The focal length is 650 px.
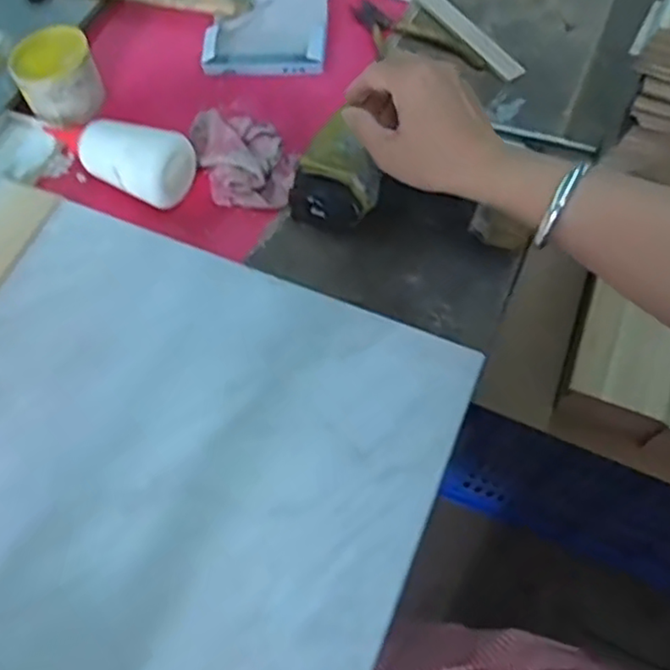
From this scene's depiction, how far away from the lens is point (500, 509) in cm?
104.5

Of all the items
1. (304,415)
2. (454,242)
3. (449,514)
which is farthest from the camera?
(449,514)

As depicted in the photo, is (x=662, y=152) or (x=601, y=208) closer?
(x=601, y=208)

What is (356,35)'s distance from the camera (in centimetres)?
67.9

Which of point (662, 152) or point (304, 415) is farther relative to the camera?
point (662, 152)

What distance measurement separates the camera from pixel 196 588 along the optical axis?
1.365ft

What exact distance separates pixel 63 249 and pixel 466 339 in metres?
0.341

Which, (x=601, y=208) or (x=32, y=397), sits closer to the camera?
(x=601, y=208)

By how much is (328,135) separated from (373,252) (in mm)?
103

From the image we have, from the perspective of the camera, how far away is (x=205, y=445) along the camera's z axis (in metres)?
0.461

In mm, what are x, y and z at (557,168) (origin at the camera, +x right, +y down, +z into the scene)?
(141, -106, 418)

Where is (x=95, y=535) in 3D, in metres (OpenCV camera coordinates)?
(-0.163, 0.137, 0.433)

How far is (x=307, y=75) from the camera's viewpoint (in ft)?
2.143

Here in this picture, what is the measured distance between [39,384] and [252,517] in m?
0.194

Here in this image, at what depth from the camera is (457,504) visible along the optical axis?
1.058m

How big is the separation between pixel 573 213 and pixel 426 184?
10.2 centimetres

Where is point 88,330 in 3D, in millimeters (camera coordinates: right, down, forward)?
(-193, -3, 496)

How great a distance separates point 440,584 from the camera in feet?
3.454

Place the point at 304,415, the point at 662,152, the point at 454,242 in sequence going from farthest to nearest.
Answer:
the point at 662,152, the point at 454,242, the point at 304,415

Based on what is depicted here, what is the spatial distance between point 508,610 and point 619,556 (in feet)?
0.612

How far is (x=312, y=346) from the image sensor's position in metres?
0.496

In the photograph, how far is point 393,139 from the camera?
1.484ft

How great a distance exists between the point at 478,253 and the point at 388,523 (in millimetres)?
233
